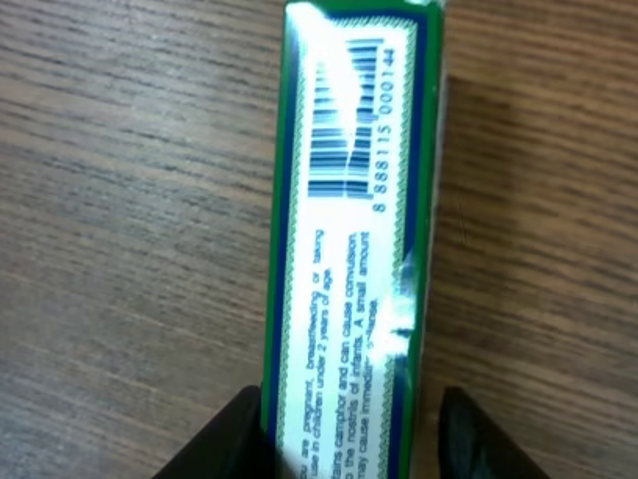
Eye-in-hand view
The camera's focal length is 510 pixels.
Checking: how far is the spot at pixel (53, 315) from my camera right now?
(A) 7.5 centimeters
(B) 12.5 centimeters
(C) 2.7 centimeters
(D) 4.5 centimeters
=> (B) 12.5 centimeters
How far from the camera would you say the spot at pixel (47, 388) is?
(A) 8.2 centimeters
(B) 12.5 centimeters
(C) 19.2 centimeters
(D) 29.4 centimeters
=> (B) 12.5 centimeters
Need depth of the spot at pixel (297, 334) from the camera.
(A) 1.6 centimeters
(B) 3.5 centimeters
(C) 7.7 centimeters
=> (C) 7.7 centimeters
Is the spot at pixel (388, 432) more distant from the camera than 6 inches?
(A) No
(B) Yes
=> (A) No
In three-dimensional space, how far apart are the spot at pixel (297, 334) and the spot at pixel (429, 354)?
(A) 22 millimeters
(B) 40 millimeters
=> (B) 40 millimeters
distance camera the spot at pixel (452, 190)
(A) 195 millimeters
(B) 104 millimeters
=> (B) 104 millimeters
